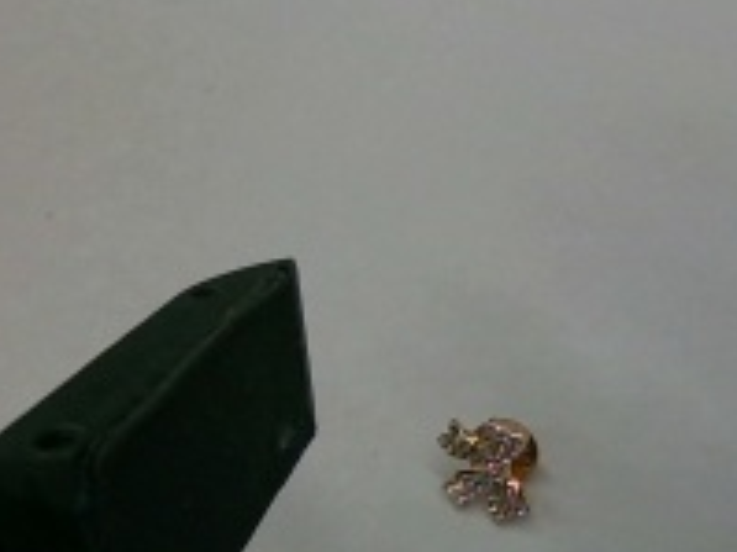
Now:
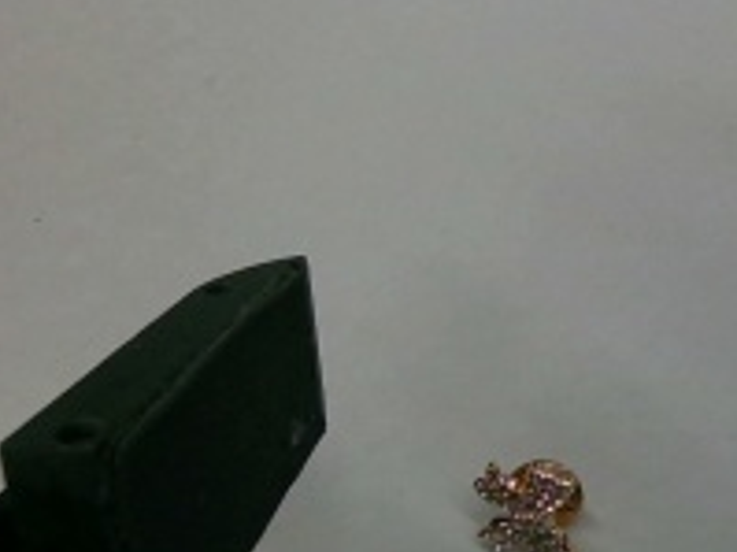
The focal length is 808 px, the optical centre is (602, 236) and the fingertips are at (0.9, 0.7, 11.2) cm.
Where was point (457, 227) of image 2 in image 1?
[435, 220]
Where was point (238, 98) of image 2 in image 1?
[236, 106]
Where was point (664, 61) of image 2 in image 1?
[637, 74]
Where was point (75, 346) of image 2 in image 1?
[84, 328]
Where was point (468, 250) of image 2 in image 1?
[445, 239]
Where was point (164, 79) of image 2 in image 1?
[166, 89]
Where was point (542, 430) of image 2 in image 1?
[507, 399]
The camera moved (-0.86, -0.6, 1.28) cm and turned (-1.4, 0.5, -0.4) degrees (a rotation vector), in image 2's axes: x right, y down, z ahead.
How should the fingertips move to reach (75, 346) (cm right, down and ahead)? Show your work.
Match in image 1: (84, 328)
Lens distortion: small
With the camera's turn undone = (84, 328) rotated by (1.4, -0.5, 0.4) degrees = (75, 305)
Disparity in y = 305 - 346 = -41 px
Pixels from centre = 305 - 236 = 69 px
Depth = (focal length × move down - pixels from centre × move ahead) / disparity = (808 × (-0.6) - 69 × 1.28) / (-41) = (-484.8 - 88.32) / (-41) = -573.12 / (-41) = 14.0 cm
Right of the camera = (x - centre x) × depth / focal length = (75 - 602) × 14.0 / 808 = -9.1 cm
Down from the camera = (y - centre y) × depth / focal length = (346 - 236) × 14.0 / 808 = 1.9 cm
From the fingertips = (right, down, depth) - fingertips = (-9.1, 1.9, 14.0) - (0.9, 0.7, 11.2) = (-10.0, 1.2, 2.8) cm
Between the fingers? no
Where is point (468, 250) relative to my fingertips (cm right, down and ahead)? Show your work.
Match in image 1: (445, 239)
Lens distortion: small
With the camera's turn undone = (445, 239) rotated by (1.4, -0.5, 0.4) degrees = (438, 218)
Disparity in y = 218 - 250 = -32 px
Pixels from centre = 218 - 236 = -18 px
Depth = (focal length × move down - pixels from centre × move ahead) / disparity = (808 × (-0.6) - (-18) × 1.28) / (-32) = (-484.8 - (-23.04)) / (-32) = -461.76 / (-32) = 14.4 cm
Right of the camera = (x - centre x) × depth / focal length = (468 - 602) × 14.4 / 808 = -2.4 cm
Down from the camera = (y - centre y) × depth / focal length = (250 - 236) × 14.4 / 808 = 0.2 cm
From the fingertips = (right, down, depth) - fingertips = (-2.4, 0.2, 14.4) - (0.9, 0.7, 11.2) = (-3.3, -0.5, 3.2) cm
Between the fingers? no
